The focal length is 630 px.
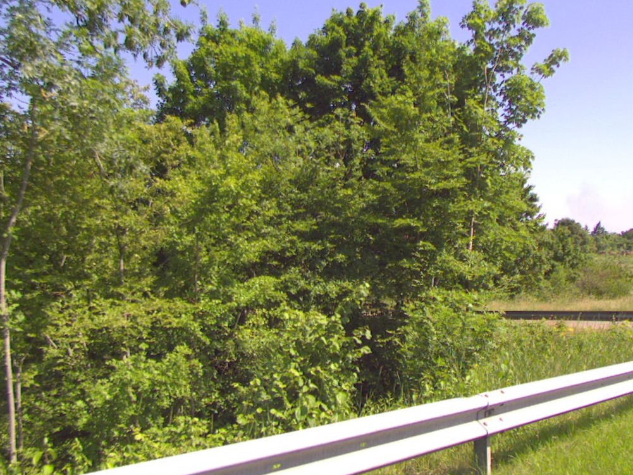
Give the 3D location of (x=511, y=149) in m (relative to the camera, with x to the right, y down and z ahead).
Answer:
(4.42, -1.91, 14.74)

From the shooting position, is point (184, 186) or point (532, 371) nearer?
point (532, 371)

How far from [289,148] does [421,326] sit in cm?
845

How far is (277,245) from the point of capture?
458 inches

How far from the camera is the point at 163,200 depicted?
975 centimetres

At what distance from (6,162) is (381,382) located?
1035 cm

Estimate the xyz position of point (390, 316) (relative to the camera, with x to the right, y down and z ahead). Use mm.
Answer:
(1827, 1917, 15787)

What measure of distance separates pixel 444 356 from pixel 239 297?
11.2 ft

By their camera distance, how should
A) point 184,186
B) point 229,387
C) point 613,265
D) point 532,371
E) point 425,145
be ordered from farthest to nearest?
1. point 613,265
2. point 425,145
3. point 229,387
4. point 184,186
5. point 532,371

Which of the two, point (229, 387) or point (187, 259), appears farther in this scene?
point (229, 387)

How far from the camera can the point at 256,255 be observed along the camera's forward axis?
11.4m

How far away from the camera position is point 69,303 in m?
9.49

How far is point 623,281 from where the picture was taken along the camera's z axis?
5678 cm

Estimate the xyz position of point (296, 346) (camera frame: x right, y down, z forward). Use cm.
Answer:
(-25, 126, 744)

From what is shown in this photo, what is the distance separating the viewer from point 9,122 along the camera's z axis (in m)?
8.02

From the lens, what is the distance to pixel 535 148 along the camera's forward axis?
1541 centimetres

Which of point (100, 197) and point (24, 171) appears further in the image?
point (100, 197)

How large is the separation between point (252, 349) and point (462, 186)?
6795mm

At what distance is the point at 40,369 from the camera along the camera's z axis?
9.57 m

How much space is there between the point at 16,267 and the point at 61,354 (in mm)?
1517

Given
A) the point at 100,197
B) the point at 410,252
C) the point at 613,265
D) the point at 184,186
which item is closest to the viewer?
the point at 100,197

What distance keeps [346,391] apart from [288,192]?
5023 mm

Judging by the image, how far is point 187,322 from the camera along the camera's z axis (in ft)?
32.7
